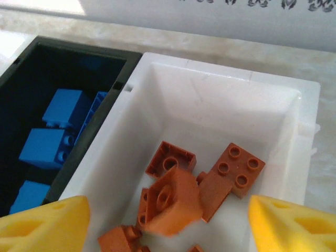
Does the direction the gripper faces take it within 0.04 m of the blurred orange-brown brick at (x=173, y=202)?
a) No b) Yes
b) Yes
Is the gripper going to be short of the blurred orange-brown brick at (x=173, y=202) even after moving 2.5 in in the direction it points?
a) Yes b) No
b) No
